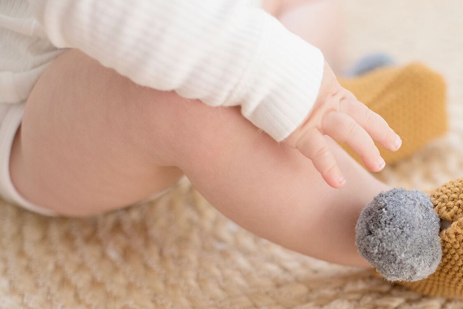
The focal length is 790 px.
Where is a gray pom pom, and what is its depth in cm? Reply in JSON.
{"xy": [400, 235], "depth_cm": 40.2}
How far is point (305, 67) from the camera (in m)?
0.399
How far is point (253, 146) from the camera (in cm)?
41.2
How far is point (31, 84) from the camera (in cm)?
47.4
